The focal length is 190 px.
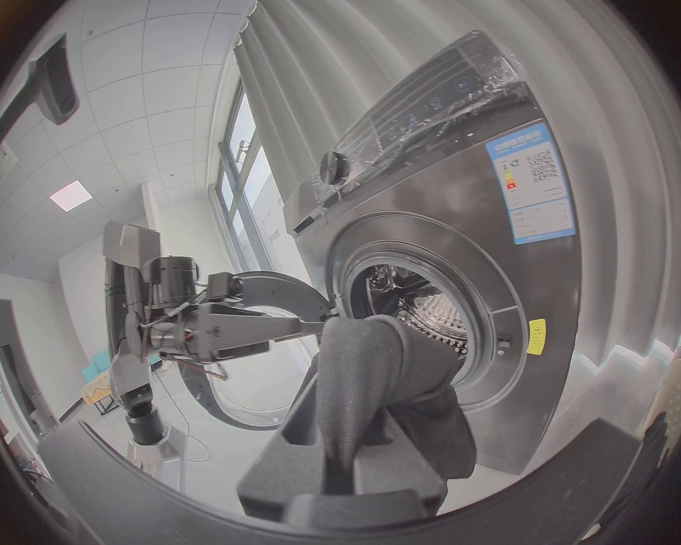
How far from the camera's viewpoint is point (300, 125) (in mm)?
845

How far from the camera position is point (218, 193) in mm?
3298

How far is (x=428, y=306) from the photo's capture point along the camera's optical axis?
2.063 feet

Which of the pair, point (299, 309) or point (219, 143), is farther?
point (219, 143)

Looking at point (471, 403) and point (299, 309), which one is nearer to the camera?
point (471, 403)

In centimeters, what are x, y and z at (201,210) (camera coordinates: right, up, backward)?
(-286.5, 128.4, -325.4)

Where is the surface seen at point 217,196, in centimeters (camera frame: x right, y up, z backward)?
(-252.4, 156.4, -330.9)

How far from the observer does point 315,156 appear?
0.871 meters

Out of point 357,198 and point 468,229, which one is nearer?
point 468,229

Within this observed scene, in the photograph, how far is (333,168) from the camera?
11.64 inches

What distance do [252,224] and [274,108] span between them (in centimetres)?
186.4

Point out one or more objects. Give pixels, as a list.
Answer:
- cloth (367, 364)

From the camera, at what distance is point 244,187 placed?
2.399 metres

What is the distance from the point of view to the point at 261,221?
7.825 feet

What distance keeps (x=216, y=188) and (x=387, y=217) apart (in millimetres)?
4345

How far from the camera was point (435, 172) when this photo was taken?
0.193 m

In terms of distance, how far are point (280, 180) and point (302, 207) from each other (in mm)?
893

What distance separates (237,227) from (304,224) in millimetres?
3401
